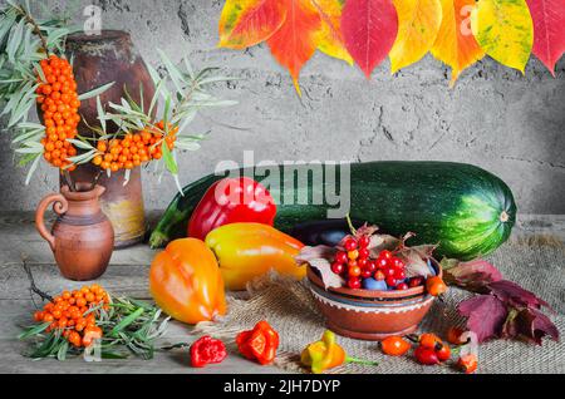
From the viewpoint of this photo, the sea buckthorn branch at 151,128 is 1.28 metres away.
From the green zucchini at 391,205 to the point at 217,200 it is 0.19 metres.
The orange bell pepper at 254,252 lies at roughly 1.31 metres from the camera.
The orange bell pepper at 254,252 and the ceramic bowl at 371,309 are 0.19 metres apart.
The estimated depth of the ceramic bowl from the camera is 1.16 metres.
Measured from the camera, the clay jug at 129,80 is 1.35 metres away.
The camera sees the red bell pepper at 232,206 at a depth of 1.41 metres.
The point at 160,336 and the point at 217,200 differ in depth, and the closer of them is the point at 160,336.
